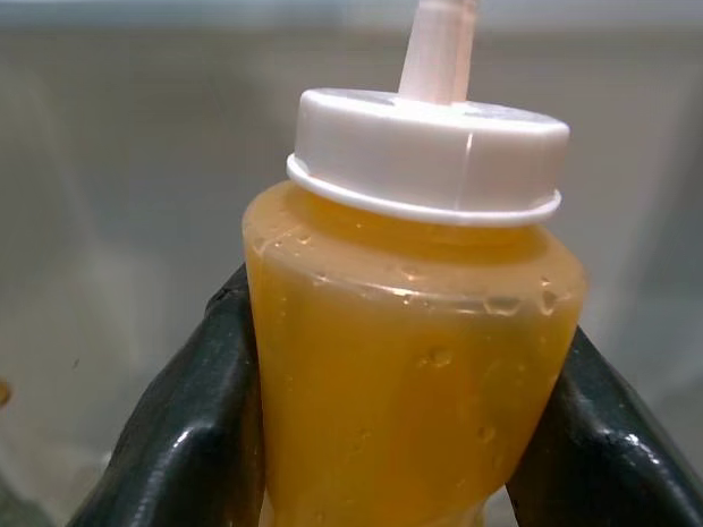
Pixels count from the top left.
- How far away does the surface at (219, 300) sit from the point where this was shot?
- That's 71 mm.
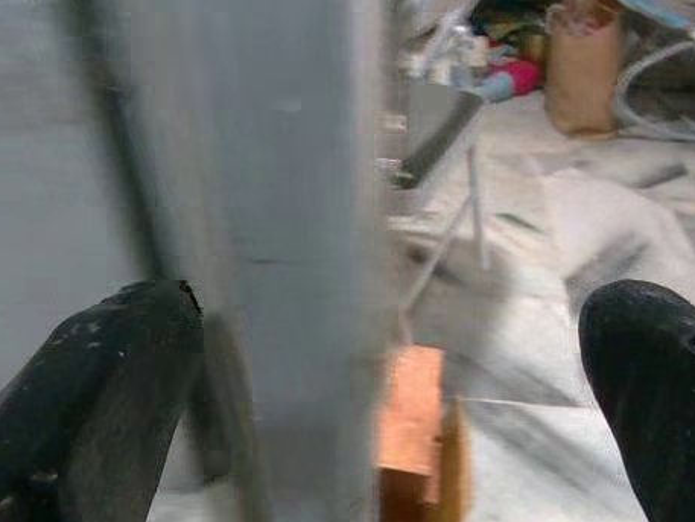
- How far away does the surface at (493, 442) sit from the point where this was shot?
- That's 964 mm.
